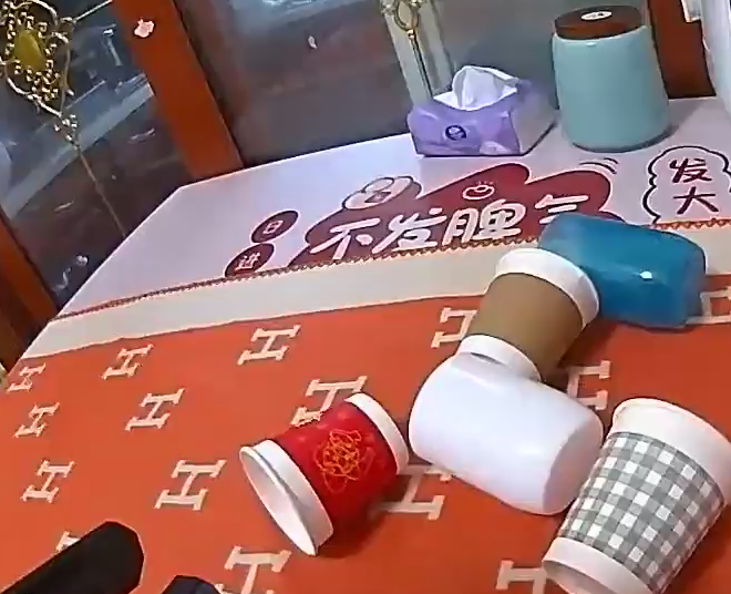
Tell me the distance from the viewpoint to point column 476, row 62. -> 34.4 inches
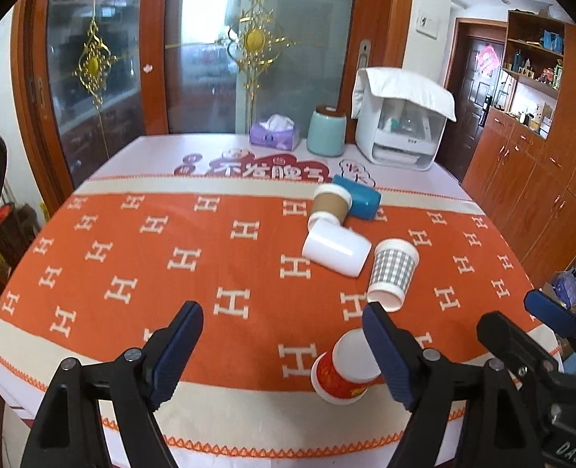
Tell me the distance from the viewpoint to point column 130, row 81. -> 27.2 inches
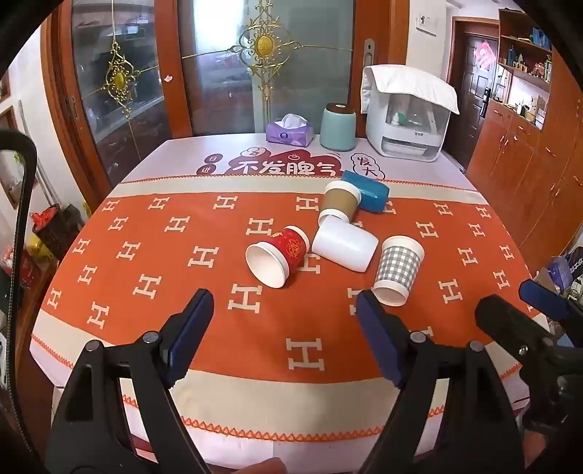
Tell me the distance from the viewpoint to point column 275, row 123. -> 27.3 inches
